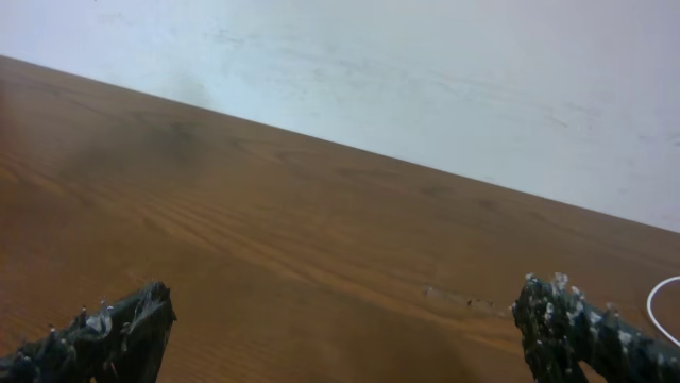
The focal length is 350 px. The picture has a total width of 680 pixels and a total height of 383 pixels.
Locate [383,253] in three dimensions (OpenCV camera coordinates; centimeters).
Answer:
(5.1, 7.1, 38.2)

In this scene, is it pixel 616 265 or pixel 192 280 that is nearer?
pixel 192 280

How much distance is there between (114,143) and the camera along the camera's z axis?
1.703 ft

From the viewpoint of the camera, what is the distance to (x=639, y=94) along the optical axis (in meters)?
0.479

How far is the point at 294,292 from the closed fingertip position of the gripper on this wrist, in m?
0.236

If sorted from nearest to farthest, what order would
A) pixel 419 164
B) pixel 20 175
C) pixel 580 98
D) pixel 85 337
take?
1. pixel 85 337
2. pixel 20 175
3. pixel 580 98
4. pixel 419 164

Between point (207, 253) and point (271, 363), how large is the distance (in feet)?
0.451

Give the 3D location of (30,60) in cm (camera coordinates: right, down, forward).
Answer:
(-70.5, -29.8, 78.5)

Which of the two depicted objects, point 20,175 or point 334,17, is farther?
point 334,17

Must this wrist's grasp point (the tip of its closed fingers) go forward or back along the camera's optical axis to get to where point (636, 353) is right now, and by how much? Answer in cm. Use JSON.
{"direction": "back", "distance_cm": 3.5}

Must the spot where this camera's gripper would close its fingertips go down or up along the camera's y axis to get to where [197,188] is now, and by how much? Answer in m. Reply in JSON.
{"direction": "up", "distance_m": 0.036}

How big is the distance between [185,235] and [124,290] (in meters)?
0.082

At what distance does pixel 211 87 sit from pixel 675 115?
0.752m

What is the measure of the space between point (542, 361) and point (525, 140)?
21.60 inches

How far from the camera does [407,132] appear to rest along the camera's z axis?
1.973 ft

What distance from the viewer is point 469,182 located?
1.839 feet

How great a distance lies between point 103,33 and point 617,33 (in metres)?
0.890

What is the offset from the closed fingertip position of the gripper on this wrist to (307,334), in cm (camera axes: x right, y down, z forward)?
(-2.4, 8.4, 18.8)

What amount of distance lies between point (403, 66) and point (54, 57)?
0.770m

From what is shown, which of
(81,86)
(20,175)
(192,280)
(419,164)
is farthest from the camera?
(81,86)

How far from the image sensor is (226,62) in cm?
64.3

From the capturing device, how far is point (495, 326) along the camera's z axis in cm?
31.5

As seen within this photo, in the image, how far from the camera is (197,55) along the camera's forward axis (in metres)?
0.654

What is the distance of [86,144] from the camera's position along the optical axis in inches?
19.85

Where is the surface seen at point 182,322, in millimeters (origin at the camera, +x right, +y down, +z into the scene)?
(-125, 107, 276)

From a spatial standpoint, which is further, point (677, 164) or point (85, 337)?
point (677, 164)

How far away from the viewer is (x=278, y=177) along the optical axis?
0.497m
